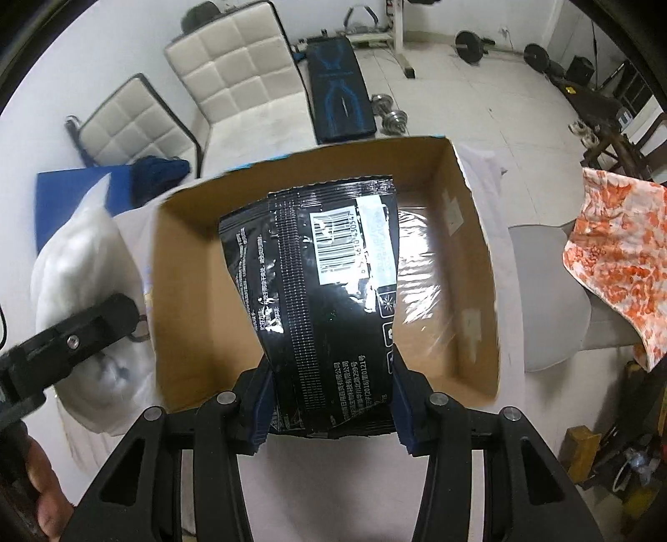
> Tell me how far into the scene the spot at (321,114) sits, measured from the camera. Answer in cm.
106.9 centimetres.
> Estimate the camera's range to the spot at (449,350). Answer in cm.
27.4 centimetres.
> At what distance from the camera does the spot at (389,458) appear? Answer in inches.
10.4 inches.
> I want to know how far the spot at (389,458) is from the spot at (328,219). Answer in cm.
30.3 centimetres.
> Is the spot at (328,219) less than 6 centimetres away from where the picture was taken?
No.
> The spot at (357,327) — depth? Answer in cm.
10.0 centimetres.
